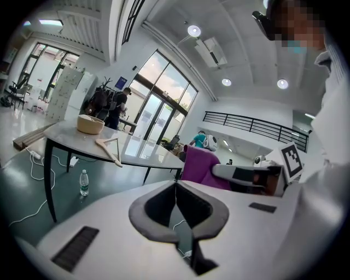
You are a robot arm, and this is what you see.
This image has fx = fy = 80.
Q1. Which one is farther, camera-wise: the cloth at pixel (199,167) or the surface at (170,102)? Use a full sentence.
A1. Of the pair the cloth at pixel (199,167) and the surface at (170,102), the one farther out is the surface at (170,102).

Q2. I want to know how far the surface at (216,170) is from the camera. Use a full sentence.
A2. The estimated depth of the surface at (216,170) from the camera is 14.1 cm.

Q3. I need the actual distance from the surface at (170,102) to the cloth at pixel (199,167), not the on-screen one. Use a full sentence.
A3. The surface at (170,102) and the cloth at pixel (199,167) are 453.9 cm apart.

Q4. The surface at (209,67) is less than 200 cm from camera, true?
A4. No

